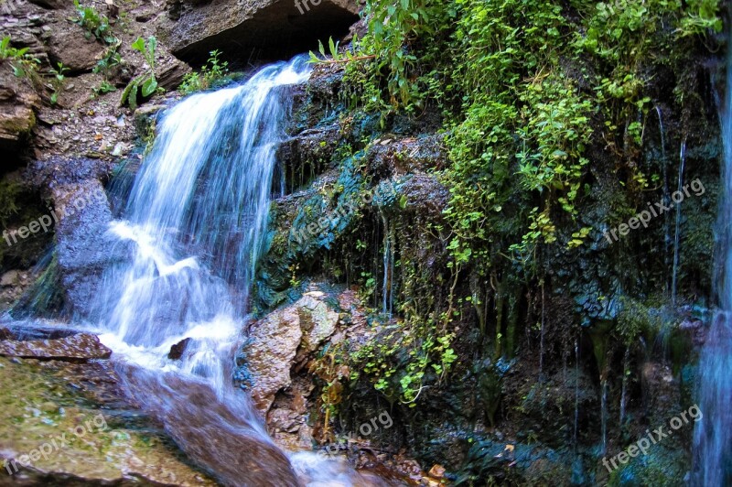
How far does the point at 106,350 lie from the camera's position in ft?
15.8

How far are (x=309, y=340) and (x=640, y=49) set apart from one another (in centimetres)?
367

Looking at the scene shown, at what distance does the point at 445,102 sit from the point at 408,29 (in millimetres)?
858

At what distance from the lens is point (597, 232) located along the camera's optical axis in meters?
3.89

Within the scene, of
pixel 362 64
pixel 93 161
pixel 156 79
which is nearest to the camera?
pixel 362 64

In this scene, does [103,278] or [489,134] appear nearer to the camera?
[489,134]

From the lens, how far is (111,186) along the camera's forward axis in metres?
7.88

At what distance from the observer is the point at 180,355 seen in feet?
17.1

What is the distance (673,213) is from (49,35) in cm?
1045

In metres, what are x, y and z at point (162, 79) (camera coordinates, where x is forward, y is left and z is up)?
(9.60, 3.73, 3.01)

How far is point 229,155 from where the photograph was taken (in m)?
7.16

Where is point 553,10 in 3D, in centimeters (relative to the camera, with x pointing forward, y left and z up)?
(435, -155, 193)

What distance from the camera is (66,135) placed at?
8570 millimetres

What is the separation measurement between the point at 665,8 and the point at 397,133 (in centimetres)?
264

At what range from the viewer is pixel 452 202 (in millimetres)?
4395

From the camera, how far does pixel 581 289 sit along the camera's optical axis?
3.91 metres

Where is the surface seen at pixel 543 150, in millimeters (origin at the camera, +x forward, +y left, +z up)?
(3934, -1334, 696)

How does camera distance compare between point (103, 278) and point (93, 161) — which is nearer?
point (103, 278)

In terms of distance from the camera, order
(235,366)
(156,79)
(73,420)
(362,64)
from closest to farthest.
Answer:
(73,420) → (235,366) → (362,64) → (156,79)

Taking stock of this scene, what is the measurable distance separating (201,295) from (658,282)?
4.57 metres

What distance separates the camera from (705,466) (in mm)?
3561

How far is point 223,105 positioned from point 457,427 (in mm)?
5865

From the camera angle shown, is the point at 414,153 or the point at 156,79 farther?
the point at 156,79
